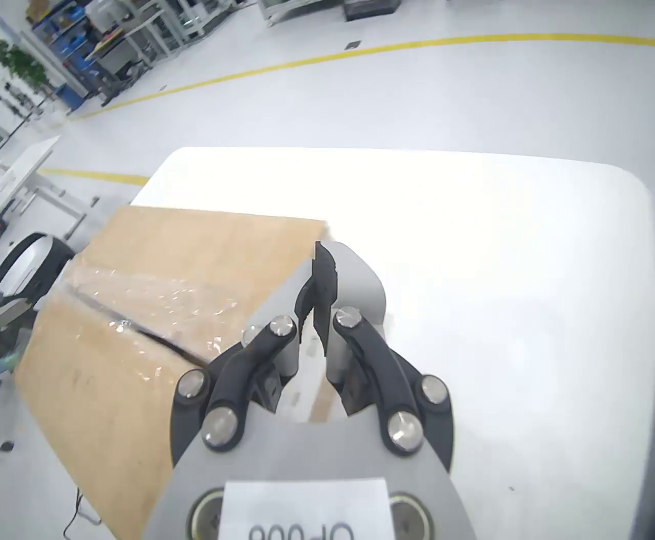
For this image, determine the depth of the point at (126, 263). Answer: It's 25.5 centimeters away.
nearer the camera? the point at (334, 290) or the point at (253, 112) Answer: The point at (334, 290) sits closer.
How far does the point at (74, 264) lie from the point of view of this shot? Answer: 28.9 centimeters.
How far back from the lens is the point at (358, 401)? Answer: 7.7 centimeters from the camera.
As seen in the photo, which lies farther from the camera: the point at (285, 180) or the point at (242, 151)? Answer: I'd go with the point at (242, 151).
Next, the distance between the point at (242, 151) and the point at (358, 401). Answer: Roughly 62.1 centimeters.
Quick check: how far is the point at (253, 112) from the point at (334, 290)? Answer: I get 227.4 centimeters.
